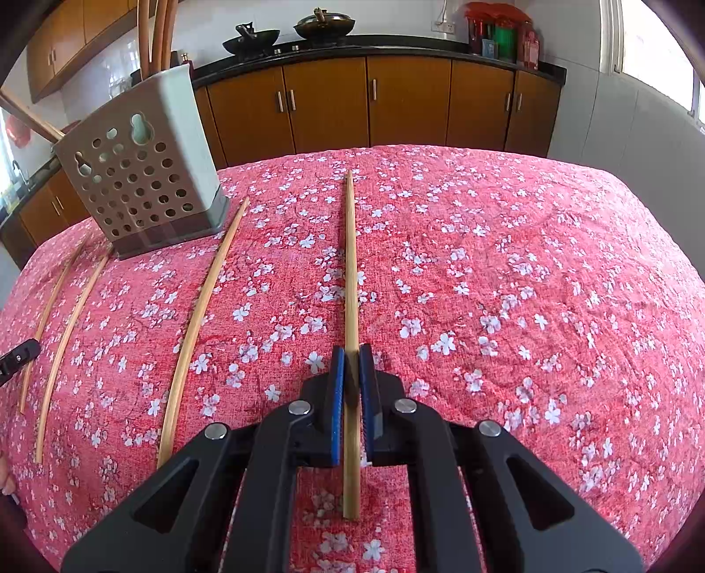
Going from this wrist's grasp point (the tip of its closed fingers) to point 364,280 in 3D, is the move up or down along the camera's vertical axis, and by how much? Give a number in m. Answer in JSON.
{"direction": "up", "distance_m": 0.040}

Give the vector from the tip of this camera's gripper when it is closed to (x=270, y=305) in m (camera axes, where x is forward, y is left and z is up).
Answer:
(0.029, 0.050, 0.025)

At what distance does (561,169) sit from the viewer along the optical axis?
0.963 ft

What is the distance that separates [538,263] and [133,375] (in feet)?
0.956

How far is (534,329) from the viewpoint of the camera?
0.440 feet

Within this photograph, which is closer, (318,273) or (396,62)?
(318,273)

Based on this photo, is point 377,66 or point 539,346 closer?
point 539,346

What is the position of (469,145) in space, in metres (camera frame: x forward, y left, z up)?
(1.293, -0.664, 0.802)

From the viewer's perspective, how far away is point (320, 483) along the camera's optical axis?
0.094m

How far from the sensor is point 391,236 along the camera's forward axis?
19.4 cm

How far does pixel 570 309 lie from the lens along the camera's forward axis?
0.139 meters

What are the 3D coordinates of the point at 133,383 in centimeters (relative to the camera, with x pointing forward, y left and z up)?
(12.1, 13.6, -6.0)

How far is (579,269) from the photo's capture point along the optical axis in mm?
165

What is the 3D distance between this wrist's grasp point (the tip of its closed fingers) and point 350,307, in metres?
0.032

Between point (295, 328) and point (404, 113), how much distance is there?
4.528 feet

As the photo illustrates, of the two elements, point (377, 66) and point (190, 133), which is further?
point (377, 66)

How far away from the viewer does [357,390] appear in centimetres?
11.7

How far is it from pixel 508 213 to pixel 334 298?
178 mm

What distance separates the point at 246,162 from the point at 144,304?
53.99 inches

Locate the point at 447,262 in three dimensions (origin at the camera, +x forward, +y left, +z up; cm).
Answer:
(17.6, -6.4, 1.7)

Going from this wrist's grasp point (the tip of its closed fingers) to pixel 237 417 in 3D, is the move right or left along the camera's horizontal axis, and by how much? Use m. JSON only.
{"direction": "left", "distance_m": 0.057}

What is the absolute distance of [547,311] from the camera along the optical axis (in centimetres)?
14.1

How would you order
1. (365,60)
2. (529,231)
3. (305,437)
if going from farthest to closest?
(365,60)
(529,231)
(305,437)

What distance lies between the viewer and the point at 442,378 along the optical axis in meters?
0.123

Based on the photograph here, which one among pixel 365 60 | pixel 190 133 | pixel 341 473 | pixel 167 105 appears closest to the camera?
pixel 341 473

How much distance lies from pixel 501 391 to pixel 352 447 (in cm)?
7.7

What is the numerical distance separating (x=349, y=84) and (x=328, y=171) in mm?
1120
